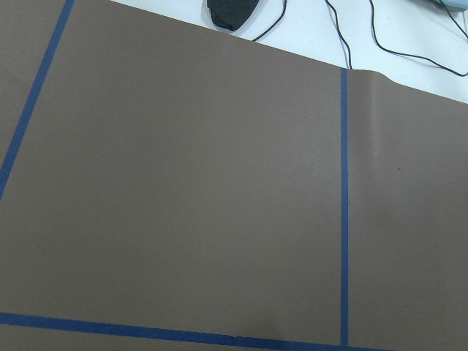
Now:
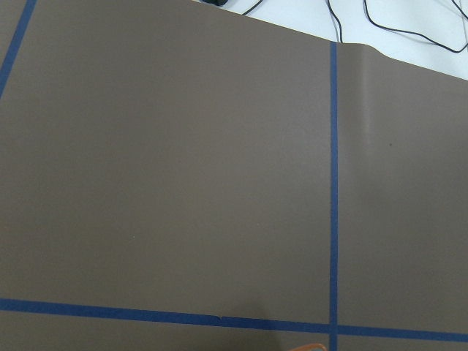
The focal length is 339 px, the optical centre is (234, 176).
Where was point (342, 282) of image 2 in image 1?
[353, 304]
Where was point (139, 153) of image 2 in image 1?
[159, 175]
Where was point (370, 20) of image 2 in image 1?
[377, 44]
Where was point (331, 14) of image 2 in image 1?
[340, 39]
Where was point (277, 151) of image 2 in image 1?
[290, 175]
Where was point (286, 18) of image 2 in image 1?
[297, 43]
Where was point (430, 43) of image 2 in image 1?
[436, 67]
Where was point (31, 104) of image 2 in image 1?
[57, 128]
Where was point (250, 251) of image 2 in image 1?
[264, 273]
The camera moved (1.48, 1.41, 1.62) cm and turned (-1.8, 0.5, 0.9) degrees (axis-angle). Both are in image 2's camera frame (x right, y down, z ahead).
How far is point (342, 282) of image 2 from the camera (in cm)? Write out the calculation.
Same point in image 1: (353, 304)
Lens distortion: small
Corrected for the turn = (353, 304) rotated by (1.8, -0.5, -0.9) degrees = (350, 290)
Disparity in x = 350 - 342 = 8 px, too small to triangulate
Depth by eye: about 40.4 cm
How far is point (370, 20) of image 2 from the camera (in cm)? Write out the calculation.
Same point in image 1: (377, 44)
Lens distortion: small
Corrected for the turn = (377, 44) rotated by (1.8, -0.5, -0.9) degrees = (373, 30)
Disparity in y = 30 - 20 = 10 px
Pixels from centre = 30 - 176 = -146 px
Depth = (focal length * move down - pixels from centre * move ahead) / disparity = (339 * 1.41 - (-146) * 1.62) / 10 = (477.99 - (-236.52)) / 10 = 714.51 / 10 = 71.5 cm
